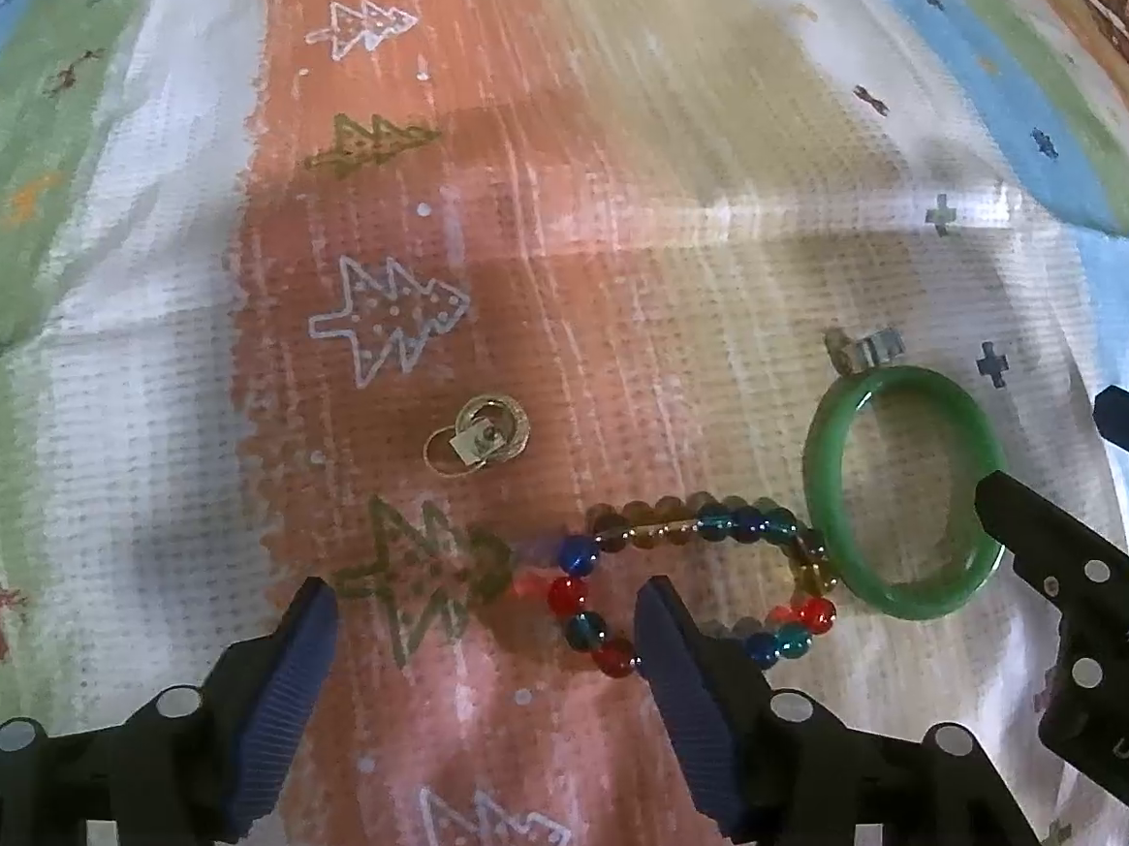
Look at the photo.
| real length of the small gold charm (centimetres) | 2.6 |
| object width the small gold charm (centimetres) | 1.6 |
